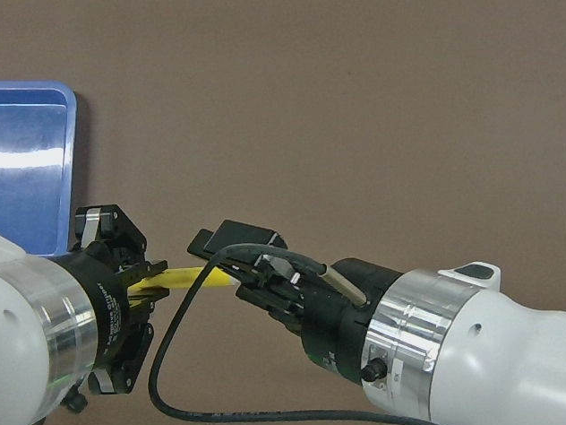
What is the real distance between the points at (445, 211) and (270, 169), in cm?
26.0
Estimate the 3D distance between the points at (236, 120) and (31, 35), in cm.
32.7
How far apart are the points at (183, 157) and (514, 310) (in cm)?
65.3
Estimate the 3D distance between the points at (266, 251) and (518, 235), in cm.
57.2
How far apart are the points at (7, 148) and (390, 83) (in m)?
0.562
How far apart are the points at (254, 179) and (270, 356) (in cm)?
24.8
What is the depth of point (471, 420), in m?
0.317
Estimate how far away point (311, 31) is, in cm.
92.1
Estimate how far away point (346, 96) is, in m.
0.900
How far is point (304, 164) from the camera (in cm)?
88.8
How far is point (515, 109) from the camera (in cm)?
89.7
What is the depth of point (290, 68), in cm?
90.9
